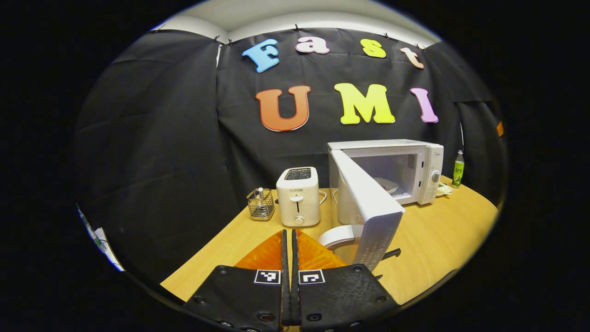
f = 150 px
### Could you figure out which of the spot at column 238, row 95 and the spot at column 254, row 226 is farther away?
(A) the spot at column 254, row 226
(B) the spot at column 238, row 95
B

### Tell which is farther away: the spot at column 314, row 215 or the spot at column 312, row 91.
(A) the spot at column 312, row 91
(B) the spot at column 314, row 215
A

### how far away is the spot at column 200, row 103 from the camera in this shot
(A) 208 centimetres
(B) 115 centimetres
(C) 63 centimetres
C

